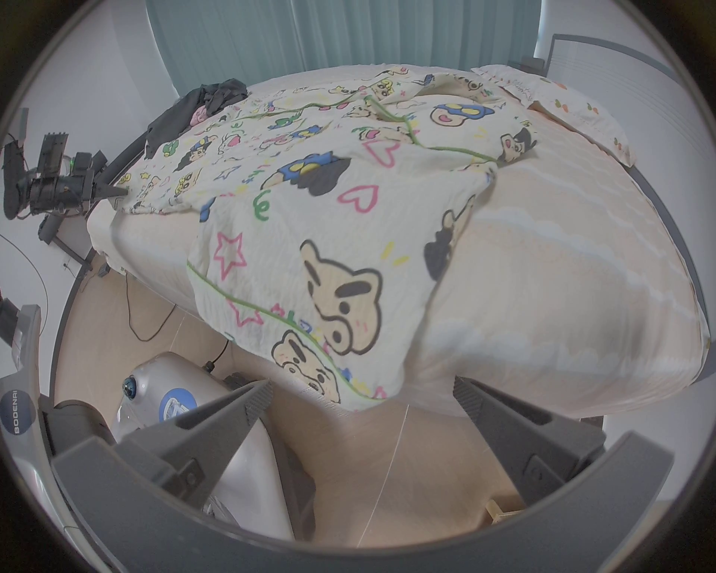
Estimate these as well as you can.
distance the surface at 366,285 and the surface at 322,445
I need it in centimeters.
Roughly 49.1 cm in a straight line.
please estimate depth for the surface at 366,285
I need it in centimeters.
About 7.8 cm from the camera.
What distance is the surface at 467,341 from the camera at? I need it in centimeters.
8.0 cm from the camera.
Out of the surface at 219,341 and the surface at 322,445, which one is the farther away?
The surface at 219,341.
